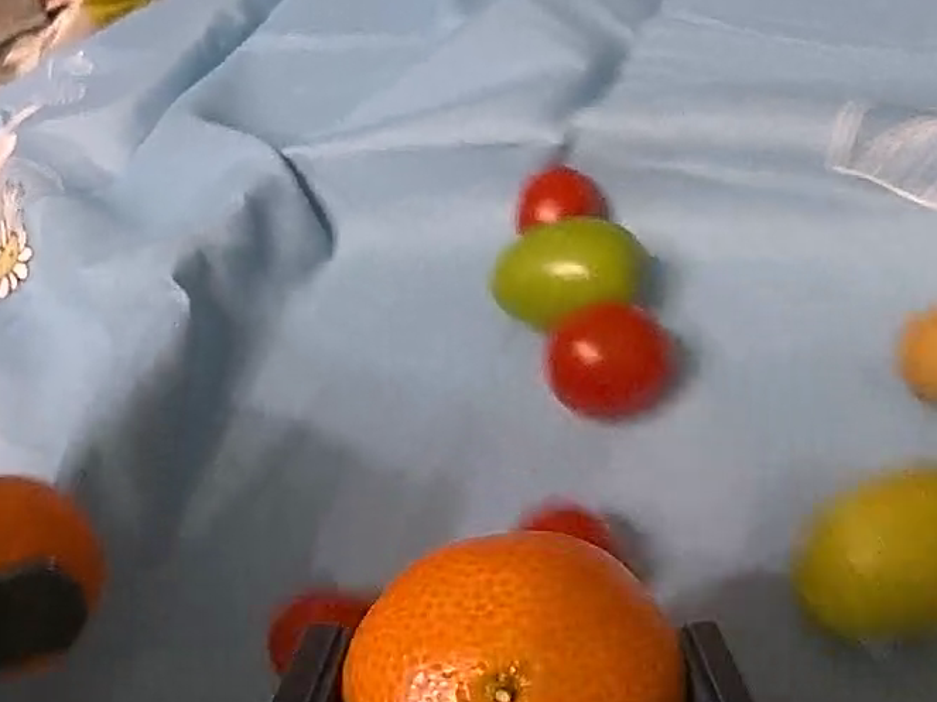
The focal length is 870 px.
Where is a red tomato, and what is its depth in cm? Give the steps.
Pixel: (608, 360)
Edge pixels: (546, 361), (672, 361)
Span in the image = 672 − 546 = 126 px
Physical span ≈ 3.1 cm
Depth = focal length × physical span / span in the image = 870 × 3.1 / 126 = 21.4 cm
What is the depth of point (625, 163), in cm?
25.7
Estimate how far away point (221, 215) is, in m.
0.28
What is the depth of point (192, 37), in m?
0.42
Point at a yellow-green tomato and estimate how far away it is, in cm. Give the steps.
Pixel: (570, 264)
Edge pixels: (494, 293), (641, 247)
Span in the image = √((641 − 494)² + (293 − 247)²) = 154 px
Physical span ≈ 4.3 cm
Depth = focal length × physical span / span in the image = 870 × 4.3 / 154 = 24.3 cm
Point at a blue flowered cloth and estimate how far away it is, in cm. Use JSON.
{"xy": [868, 61], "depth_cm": 28.8}
